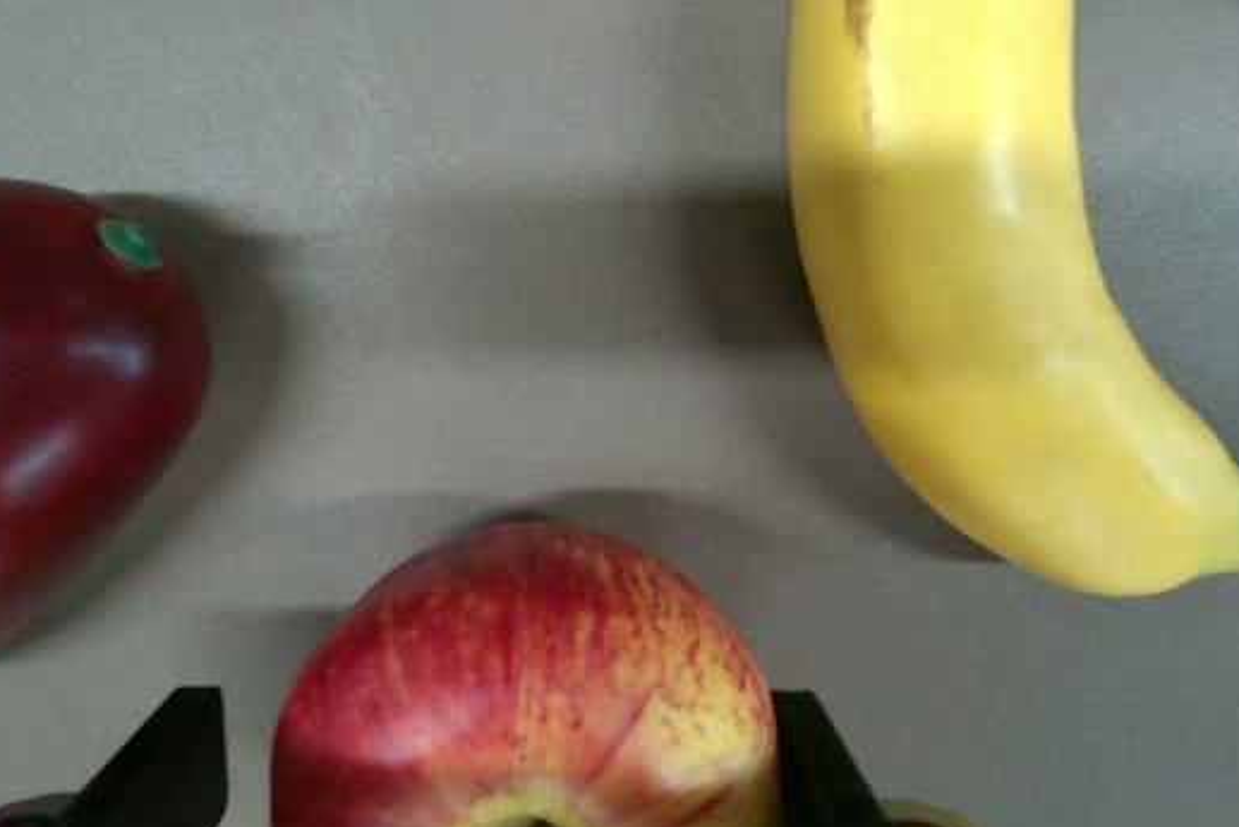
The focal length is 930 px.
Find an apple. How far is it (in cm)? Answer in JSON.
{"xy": [523, 763], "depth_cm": 11.3}
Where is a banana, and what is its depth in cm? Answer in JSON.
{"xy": [995, 370], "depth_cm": 13.0}
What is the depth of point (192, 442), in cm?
17.5
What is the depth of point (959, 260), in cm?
12.6
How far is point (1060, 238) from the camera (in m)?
0.127
